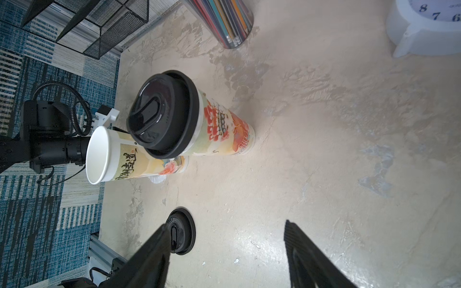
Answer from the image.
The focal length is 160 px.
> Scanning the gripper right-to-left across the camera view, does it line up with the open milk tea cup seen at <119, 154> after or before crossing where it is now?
After.
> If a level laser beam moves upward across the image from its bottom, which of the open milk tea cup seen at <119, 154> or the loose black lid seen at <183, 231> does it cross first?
The loose black lid.
